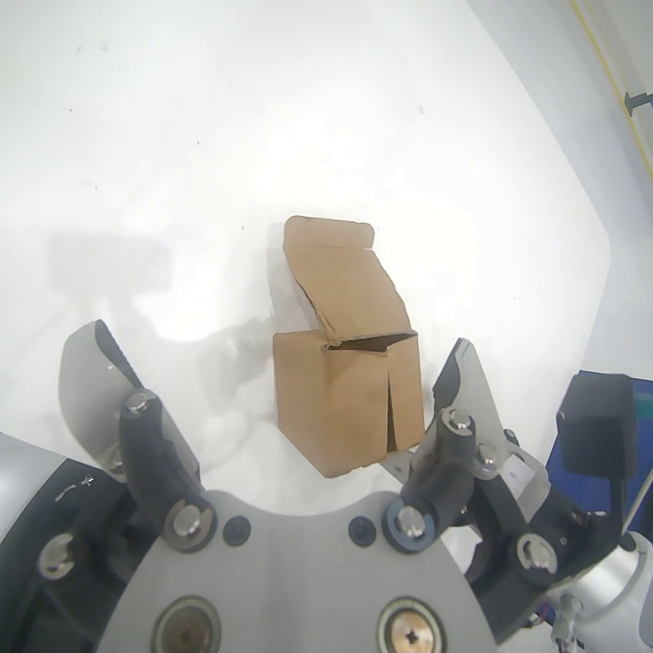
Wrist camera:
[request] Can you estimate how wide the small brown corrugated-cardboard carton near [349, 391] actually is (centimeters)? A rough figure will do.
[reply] About 10 centimeters.
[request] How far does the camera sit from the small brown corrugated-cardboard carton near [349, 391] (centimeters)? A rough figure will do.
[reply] About 18 centimeters.
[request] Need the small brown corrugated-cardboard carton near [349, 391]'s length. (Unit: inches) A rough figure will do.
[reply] About 7 inches.
